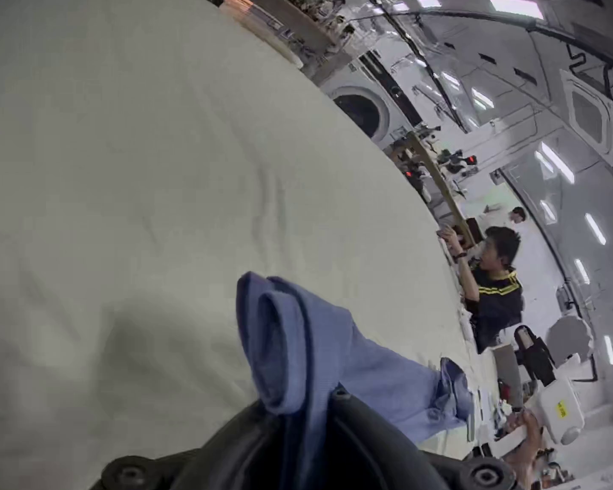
The depth of the point at (159, 372) is 11.6 cm.
From the viewpoint of this photo, the point at (217, 267) is 18.4 cm away.
The real-world distance between the point at (217, 267) and the point at (438, 256) is approximately 101.5 cm.
The distance between the lens and the point at (198, 287) is 16.4 cm.
Measured from the camera, the point at (303, 125) is 46.1 cm away.
Out of the point at (438, 256) and the point at (352, 135), closest to the camera is the point at (352, 135).
The direct distance between the point at (303, 125) and the point at (198, 287) works out to 41.2 cm.
The direct distance between the point at (157, 328) and the point at (352, 135) works out to 77.1 cm.
